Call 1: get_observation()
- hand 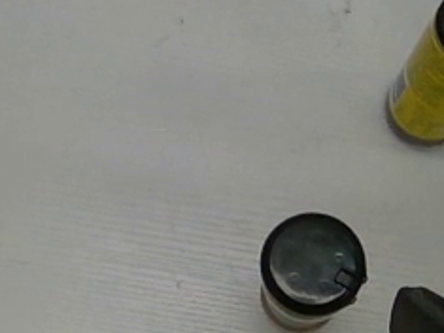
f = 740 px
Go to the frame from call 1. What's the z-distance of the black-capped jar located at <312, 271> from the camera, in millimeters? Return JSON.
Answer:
{"estimate_mm": 282}
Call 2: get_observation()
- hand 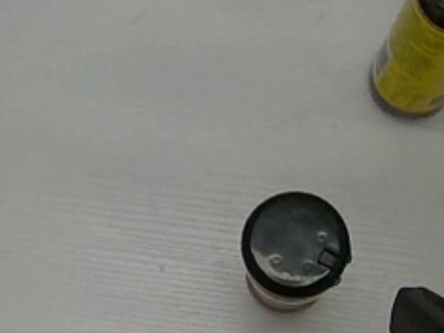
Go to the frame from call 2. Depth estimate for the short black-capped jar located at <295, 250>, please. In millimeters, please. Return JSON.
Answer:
{"estimate_mm": 273}
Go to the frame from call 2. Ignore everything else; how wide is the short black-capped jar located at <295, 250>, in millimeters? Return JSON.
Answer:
{"estimate_mm": 39}
